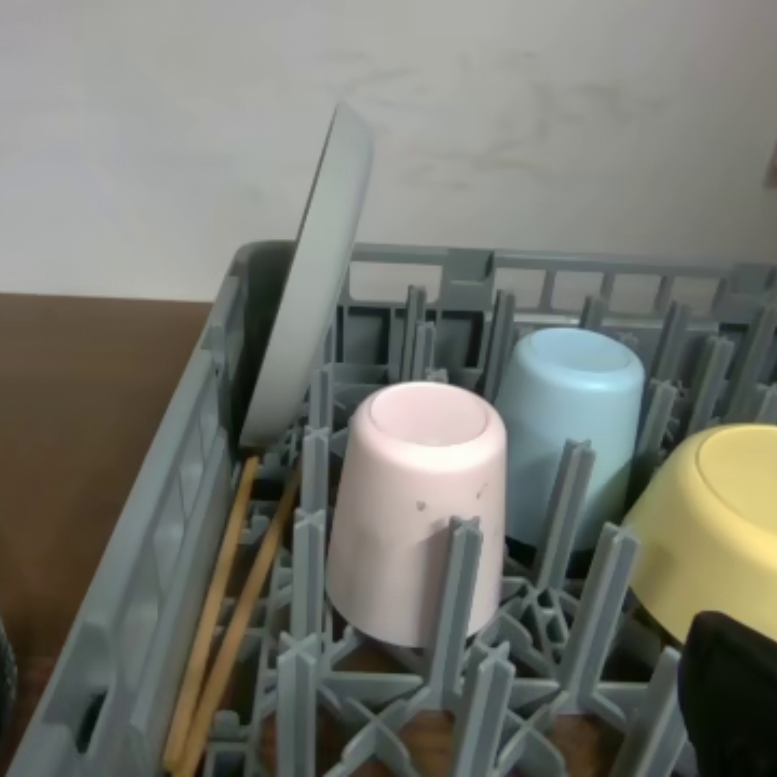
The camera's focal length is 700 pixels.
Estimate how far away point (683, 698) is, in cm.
9.4
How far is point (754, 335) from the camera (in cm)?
43.9
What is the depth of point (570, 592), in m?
0.319
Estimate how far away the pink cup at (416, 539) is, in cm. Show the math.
True span ≈ 10.1 cm
Edges: (406, 645), (431, 383)
Apparent span = √((431 - 406)² + (645 - 383)²) = 263 px
Distance = focal length × true span / apparent span = 700 × 10.1 / 263 = 26.9 cm
